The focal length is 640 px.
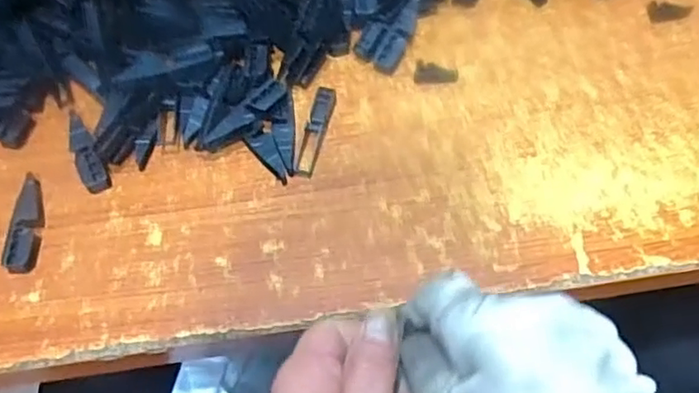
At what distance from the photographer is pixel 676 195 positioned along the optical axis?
405mm

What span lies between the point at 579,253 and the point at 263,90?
0.23 metres

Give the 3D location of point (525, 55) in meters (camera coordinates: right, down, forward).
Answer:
(0.128, -0.102, 0.467)

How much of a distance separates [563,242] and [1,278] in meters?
0.34

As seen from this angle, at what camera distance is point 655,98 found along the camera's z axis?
44.3cm

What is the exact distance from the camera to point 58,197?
1.378ft

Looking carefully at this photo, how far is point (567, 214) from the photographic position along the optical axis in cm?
40.0

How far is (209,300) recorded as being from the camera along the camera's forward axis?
14.91 inches

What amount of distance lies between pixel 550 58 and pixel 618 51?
4.8 cm

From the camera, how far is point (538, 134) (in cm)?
43.2

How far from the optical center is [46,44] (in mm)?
462

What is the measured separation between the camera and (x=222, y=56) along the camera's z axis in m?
0.44

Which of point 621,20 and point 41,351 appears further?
point 621,20

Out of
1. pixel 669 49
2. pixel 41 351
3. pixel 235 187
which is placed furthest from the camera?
pixel 669 49

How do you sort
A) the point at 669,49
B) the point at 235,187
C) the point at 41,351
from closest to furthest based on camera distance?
1. the point at 41,351
2. the point at 235,187
3. the point at 669,49

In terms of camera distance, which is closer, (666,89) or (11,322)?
(11,322)

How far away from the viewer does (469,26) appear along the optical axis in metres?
0.48

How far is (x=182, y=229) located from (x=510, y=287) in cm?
20.3

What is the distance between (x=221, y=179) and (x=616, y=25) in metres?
0.31

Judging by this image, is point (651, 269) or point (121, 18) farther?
point (121, 18)

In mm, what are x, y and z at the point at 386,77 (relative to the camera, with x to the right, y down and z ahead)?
(26, -86, 462)

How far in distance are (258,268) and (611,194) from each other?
22.6cm

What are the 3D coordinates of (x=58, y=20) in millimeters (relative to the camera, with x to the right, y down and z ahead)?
(-207, -125, 454)
